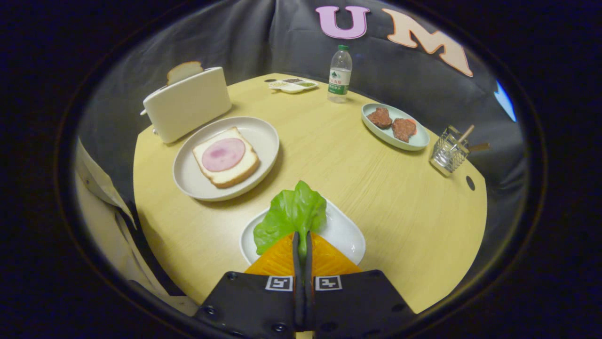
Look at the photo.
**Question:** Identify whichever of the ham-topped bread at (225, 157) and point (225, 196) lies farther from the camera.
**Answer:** The ham-topped bread at (225, 157).

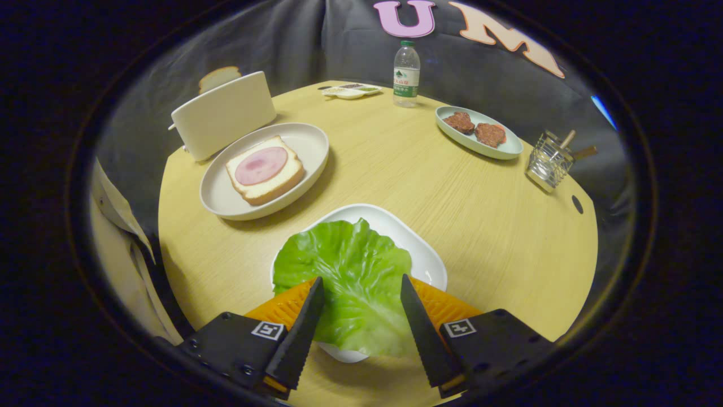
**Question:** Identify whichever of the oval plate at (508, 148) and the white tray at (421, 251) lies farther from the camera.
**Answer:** The oval plate.

